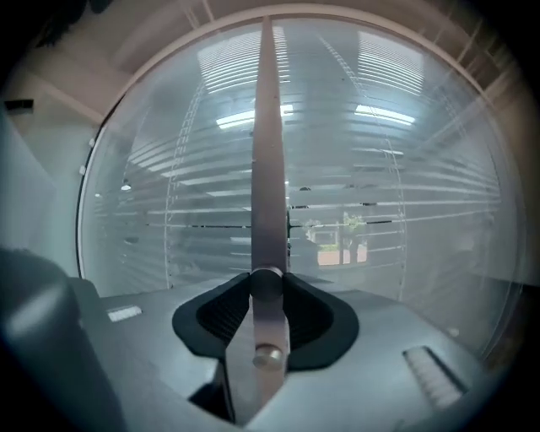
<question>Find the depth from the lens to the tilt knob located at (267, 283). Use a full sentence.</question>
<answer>The camera is 99 millimetres from the tilt knob located at (267, 283).</answer>
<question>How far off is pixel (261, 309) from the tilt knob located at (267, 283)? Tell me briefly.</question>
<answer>That's roughly 31 millimetres.</answer>
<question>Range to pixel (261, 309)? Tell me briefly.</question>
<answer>Depth: 101 millimetres.</answer>
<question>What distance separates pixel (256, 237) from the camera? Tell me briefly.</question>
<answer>It's roughly 110 millimetres from the lens.</answer>
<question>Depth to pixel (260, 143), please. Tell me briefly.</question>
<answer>I'd say 117 millimetres.</answer>
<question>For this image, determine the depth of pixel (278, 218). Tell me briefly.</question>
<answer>Estimated at 110 millimetres.</answer>
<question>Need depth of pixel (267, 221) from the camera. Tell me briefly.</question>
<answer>About 111 millimetres from the camera.</answer>
